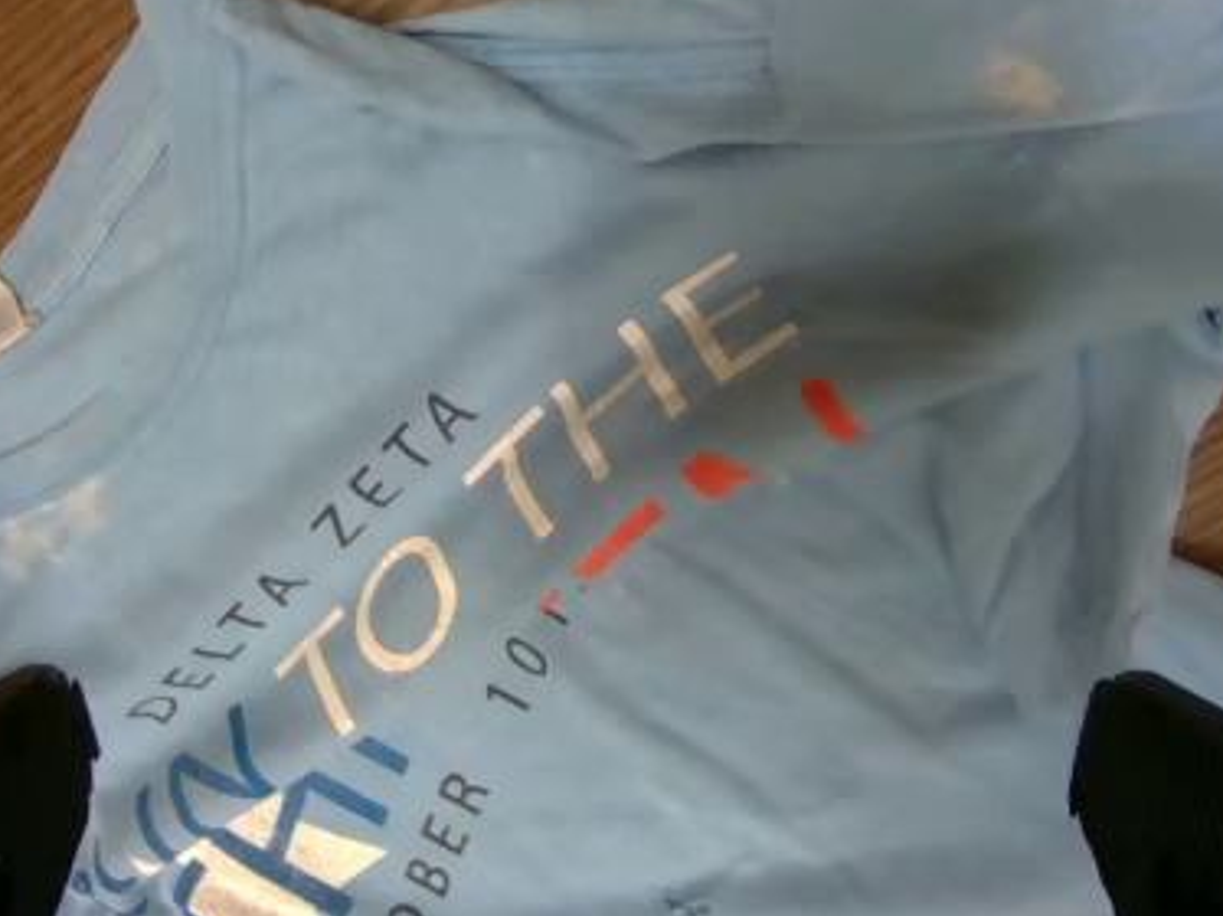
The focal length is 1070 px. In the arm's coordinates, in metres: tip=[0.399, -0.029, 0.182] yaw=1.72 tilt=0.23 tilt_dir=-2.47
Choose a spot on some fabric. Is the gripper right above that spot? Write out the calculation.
Fabric: at (551, 475)
Spot straight below the gripper: (669, 304)
Offset right in the image ≈ -0.030 m
Offset up in the image ≈ -0.046 m
Image right, in the arm's axes = (cos(yaw), sin(yaw)) = (cos(1.72), sin(1.72)) = (-0.149, 0.989)
Image up, in the arm's axes = (-sin(yaw), cos(yaw)) = (-0.989, -0.149)
Move = offset right · image right + offset up · image up = -0.030 · (-0.149, 0.989) + (-0.046) · (-0.989, -0.149) = (0.050, -0.023) m
New position = tip + move = (0.399, -0.029) + (0.050, -0.023) = (0.449, -0.052) m
Length of the move = √(0.050² + (-0.023)²) = 0.055 m
Lined up (within 0.02 m)? 0.055 ≥ 0.02, so no
